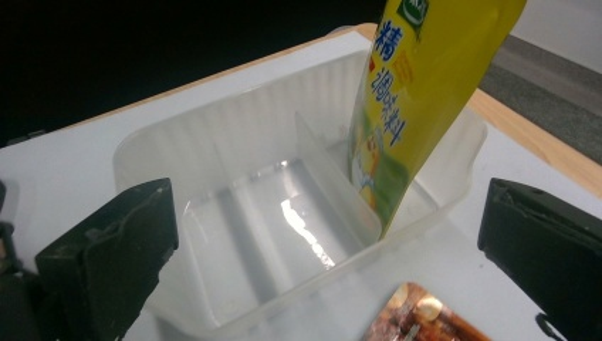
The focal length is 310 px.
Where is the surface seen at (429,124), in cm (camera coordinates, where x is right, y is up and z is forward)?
(6.1, 2.2, 14.4)

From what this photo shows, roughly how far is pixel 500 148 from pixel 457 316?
0.182 m

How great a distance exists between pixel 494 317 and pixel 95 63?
1251 mm

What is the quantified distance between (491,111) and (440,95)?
29.2 centimetres

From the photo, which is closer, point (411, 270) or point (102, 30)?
point (411, 270)

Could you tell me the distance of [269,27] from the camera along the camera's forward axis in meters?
1.272

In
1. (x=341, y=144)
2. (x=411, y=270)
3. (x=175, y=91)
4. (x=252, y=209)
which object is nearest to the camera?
(x=411, y=270)

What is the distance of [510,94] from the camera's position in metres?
1.320

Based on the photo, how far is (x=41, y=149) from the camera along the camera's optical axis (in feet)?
1.163

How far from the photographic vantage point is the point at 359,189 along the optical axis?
225 millimetres

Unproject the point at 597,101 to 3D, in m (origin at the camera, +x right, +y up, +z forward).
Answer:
(1.215, 0.284, 1.253)

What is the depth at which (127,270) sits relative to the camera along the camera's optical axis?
0.065m

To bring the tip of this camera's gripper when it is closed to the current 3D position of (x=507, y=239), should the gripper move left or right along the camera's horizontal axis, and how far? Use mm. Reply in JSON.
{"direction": "right", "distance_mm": 43}

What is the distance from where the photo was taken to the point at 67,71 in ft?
3.292

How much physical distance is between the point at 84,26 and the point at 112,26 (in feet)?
0.254

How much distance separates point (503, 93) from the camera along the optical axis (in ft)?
4.357

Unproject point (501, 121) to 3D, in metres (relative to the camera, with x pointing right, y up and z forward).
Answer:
(0.237, 0.058, 0.359)

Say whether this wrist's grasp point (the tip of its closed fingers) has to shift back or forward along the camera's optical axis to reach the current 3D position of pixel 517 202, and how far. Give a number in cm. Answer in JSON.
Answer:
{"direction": "back", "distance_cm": 3.9}

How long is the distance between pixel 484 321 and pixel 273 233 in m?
0.168

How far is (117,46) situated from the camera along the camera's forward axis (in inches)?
40.51

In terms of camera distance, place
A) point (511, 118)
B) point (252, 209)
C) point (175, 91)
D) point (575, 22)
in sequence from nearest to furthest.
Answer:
point (252, 209) → point (511, 118) → point (175, 91) → point (575, 22)

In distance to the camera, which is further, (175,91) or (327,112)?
(175,91)

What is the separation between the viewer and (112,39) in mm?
1009

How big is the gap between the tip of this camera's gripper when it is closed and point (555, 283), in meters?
0.067

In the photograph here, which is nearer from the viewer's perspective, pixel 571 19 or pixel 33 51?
pixel 33 51

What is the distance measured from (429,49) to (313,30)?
4.530ft

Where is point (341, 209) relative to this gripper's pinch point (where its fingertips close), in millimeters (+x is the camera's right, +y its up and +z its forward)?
(27, -25, 152)
